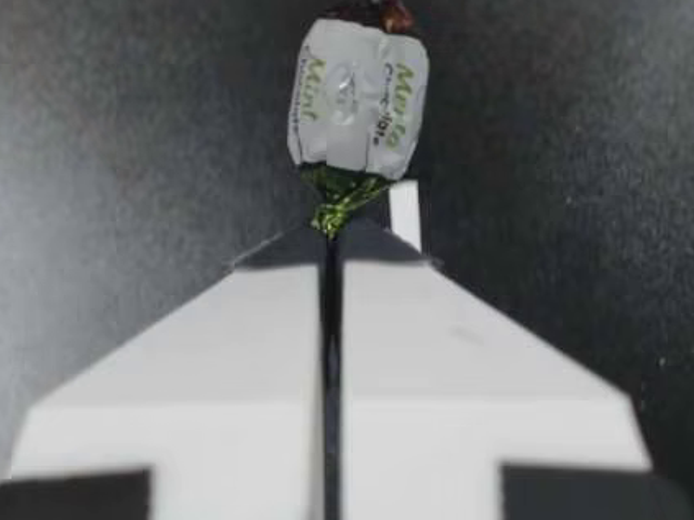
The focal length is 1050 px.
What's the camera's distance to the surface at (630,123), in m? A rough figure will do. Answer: 0.36 metres
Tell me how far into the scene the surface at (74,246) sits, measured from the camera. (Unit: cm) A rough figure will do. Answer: 35 centimetres
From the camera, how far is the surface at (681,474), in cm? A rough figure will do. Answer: 33 centimetres
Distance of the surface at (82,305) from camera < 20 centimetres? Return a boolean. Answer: false
